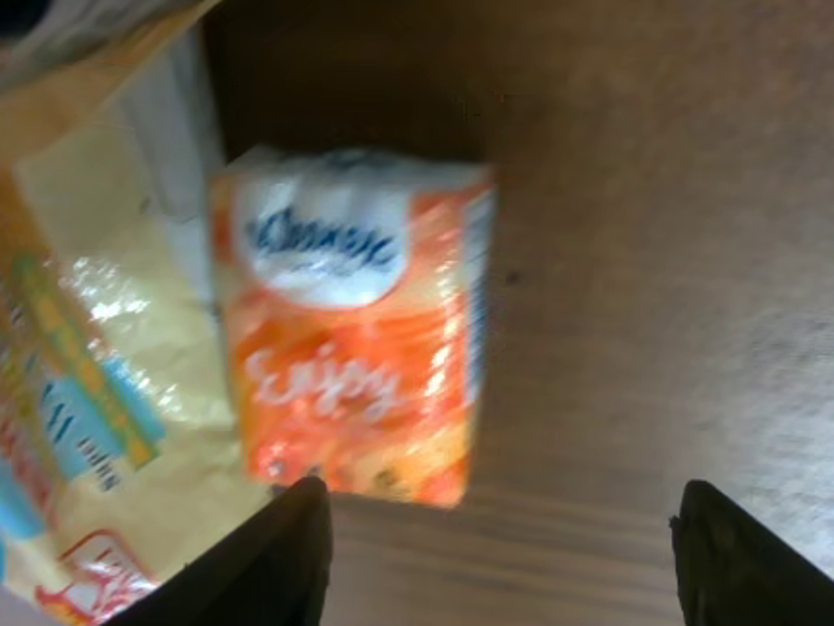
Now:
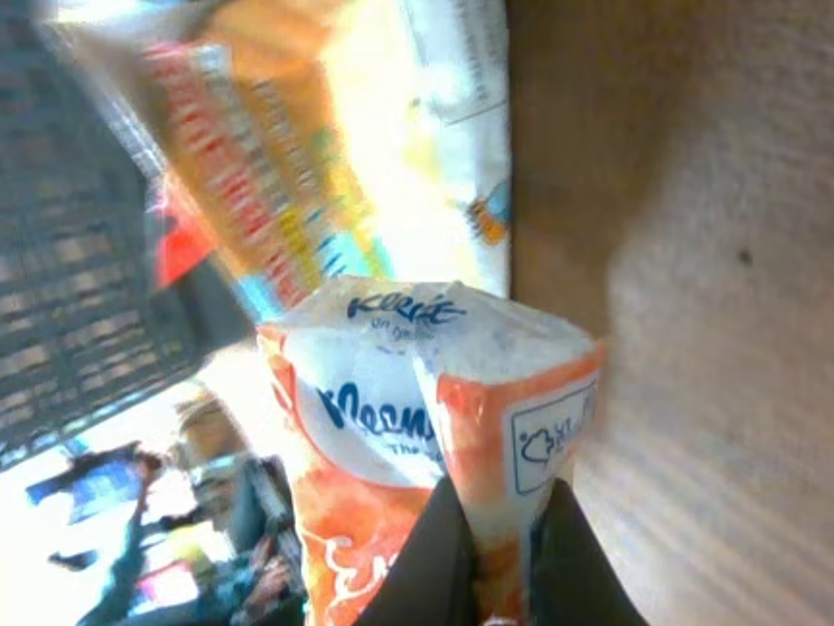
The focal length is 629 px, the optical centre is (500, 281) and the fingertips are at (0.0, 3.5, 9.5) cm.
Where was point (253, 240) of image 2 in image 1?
out of view
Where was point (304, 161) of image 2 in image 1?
[10, 295]
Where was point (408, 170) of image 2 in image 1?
[143, 284]
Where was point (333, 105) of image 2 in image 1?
[32, 221]
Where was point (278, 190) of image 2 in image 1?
out of view
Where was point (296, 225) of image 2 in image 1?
[18, 376]
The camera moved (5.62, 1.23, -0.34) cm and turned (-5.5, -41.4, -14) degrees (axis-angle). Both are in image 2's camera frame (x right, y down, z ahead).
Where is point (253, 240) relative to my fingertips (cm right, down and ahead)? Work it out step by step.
Match in image 1: out of view, so can't triangulate
Depth ≈ 13.7 cm
Right of the camera = (x - centre x) × depth / focal length = (253 - 500) × 13.7 / 629 = -5.4 cm
Down from the camera = (y - centre y) × depth / focal length = (240 - 281) × 13.7 / 629 = -0.9 cm
From the fingertips = (right, down, depth) - fingertips = (-5.4, -0.9, 13.7) - (0.0, 3.5, 9.5) = (-5.4, -4.4, 4.2) cm
Is that point where the fingertips would close? no
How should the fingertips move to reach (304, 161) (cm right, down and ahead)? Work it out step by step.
Match in image 1: (10, 295)
Lens distortion: small
Without the rotation = (10, 295) rotated by (5.5, 41.4, 14) degrees = (549, 191)
Disparity in x = 549 - 304 = 245 px
Pixels from centre = 549 - 500 = 49 px
Depth = (focal length × move right - pixels from centre × move ahead) / disparity = (629 × 5.62 - 49 × (-0.34)) / 245 = (3534.98 - (-16.66)) / 245 = 3551.64 / 245 = 14.5 cm
Right of the camera = (x - centre x) × depth / focal length = (304 - 500) × 14.5 / 629 = -4.5 cm
Down from the camera = (y - centre y) × depth / focal length = (161 - 281) × 14.5 / 629 = -2.8 cm
From the fingertips = (right, down, depth) - fingertips = (-4.5, -2.8, 14.5) - (0.0, 3.5, 9.5) = (-4.5, -6.3, 5.0) cm
Is that point where the fingertips would close? no
